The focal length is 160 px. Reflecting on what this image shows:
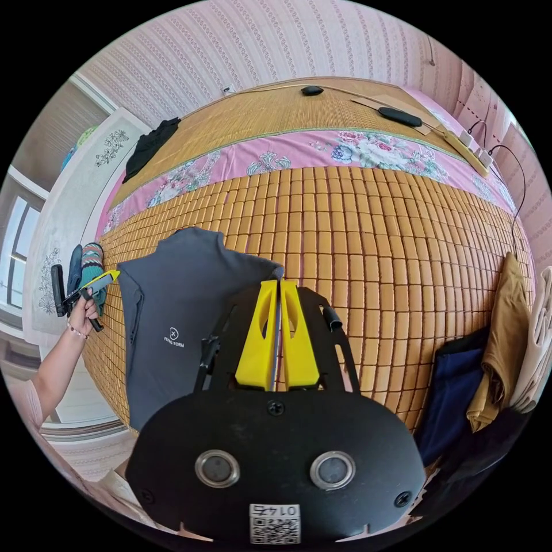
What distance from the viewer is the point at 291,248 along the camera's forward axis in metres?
0.241

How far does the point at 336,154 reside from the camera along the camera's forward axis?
10.36 inches

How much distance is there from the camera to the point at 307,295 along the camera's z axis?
10.0 centimetres

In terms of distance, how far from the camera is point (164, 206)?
0.381 metres

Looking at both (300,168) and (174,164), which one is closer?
(300,168)

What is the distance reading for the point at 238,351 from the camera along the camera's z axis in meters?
0.068

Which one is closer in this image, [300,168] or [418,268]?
[418,268]

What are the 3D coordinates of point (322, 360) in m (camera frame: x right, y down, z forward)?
(0.020, 0.034, 0.065)

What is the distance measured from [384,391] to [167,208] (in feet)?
2.047

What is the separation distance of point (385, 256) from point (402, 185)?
0.159m

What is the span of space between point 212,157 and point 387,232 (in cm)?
49.6

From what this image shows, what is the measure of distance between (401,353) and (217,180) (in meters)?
0.492

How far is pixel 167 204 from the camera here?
14.87 inches

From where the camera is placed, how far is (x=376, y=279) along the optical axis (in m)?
0.199

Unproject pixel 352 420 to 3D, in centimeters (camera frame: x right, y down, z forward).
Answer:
(2.5, 4.5, 3.8)

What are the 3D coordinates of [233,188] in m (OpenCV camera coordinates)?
(-0.093, -0.202, 0.307)

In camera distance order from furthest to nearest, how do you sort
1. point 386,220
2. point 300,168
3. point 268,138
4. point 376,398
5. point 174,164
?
1. point 174,164
2. point 268,138
3. point 300,168
4. point 386,220
5. point 376,398

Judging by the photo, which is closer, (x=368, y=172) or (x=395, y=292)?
(x=395, y=292)

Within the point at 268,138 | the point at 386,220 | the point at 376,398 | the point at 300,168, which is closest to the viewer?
the point at 376,398

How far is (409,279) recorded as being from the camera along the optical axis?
0.185 metres

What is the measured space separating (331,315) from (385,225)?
0.717 feet

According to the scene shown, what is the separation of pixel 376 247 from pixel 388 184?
140 mm

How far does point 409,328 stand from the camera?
0.172m
